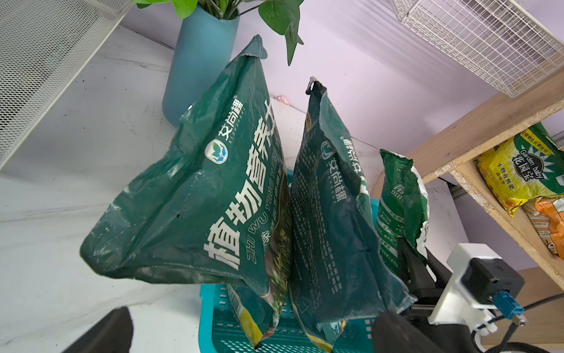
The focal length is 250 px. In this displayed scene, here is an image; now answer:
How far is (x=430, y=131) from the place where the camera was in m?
0.752

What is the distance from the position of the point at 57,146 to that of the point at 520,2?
0.841 meters

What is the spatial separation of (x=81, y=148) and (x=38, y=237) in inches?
5.38

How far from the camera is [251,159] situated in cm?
18.2

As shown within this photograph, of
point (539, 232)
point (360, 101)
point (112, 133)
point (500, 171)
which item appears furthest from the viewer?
point (360, 101)

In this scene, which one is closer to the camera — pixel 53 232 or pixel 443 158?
pixel 53 232

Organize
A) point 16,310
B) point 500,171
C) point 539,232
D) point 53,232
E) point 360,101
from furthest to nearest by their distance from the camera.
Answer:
point 360,101, point 539,232, point 500,171, point 53,232, point 16,310

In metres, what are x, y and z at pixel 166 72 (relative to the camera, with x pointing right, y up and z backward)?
(-0.252, 0.210, -0.525)

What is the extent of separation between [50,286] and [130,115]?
0.910ft

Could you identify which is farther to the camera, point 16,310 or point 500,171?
point 500,171

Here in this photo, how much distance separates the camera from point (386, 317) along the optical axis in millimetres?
93

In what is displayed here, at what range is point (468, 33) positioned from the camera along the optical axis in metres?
0.545

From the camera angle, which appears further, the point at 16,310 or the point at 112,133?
the point at 112,133

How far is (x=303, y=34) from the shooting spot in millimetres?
549

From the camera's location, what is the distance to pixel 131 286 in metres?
0.317

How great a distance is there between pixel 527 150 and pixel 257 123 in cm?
45.8

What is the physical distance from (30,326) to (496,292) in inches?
18.80

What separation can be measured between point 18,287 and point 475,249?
1.609 ft

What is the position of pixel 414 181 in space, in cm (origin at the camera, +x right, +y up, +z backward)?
(16.9, -0.7, -34.4)

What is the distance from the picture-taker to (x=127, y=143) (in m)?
0.408

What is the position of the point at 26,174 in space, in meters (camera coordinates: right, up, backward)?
(-0.351, 0.003, -0.312)

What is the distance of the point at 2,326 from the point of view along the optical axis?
239mm

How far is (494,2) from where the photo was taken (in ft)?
1.634
